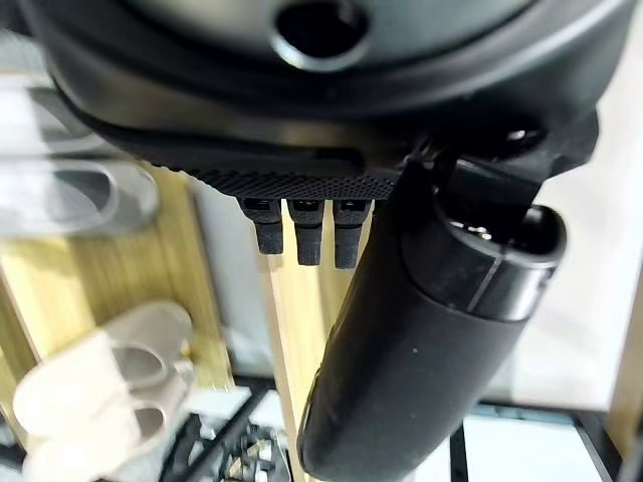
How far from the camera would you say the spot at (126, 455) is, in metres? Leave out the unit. 0.42
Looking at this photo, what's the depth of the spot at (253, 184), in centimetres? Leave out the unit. 8
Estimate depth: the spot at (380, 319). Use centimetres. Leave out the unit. 7
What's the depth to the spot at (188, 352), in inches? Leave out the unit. 22
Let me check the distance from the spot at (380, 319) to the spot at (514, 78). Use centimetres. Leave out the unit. 5
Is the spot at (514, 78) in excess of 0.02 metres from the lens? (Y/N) Y
